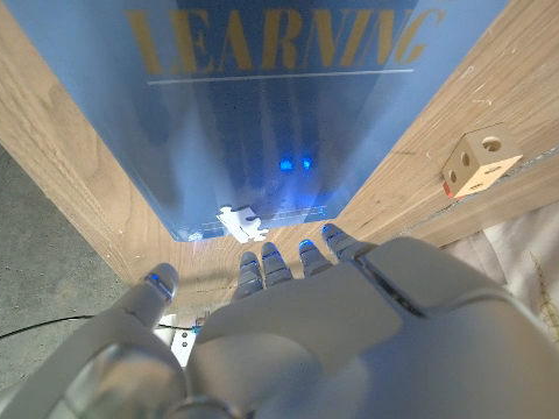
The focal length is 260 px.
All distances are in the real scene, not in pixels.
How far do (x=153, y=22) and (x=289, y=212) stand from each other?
17.3cm

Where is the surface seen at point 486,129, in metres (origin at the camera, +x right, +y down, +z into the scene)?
(0.164, -0.058, 0.212)

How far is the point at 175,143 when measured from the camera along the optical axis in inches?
5.13

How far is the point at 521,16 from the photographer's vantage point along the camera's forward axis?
131 millimetres

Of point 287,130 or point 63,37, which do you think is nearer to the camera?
point 63,37

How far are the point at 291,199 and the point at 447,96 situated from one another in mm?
122

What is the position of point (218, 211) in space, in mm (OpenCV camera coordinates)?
(-49, 1, 207)

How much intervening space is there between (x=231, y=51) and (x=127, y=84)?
1.60 inches

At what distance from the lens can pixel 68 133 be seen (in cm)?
14.0

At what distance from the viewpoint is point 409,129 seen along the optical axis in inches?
7.69

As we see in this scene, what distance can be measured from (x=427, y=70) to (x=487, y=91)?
90 millimetres

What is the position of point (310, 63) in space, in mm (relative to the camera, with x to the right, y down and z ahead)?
(12, -53, 104)

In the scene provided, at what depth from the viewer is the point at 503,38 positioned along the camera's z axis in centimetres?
14.0

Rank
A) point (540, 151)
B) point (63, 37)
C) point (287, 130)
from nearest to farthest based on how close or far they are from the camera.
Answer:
point (63, 37) < point (287, 130) < point (540, 151)

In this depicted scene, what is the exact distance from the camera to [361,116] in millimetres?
139

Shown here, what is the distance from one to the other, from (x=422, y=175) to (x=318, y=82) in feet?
0.67

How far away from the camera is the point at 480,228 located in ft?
1.82

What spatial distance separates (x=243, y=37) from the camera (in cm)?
9.0

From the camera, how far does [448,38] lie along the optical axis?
0.11m

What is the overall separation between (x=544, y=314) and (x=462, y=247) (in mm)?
183

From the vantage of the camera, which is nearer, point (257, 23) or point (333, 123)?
point (257, 23)

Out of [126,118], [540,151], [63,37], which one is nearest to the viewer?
[63,37]

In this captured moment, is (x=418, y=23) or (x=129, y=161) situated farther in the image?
(x=129, y=161)
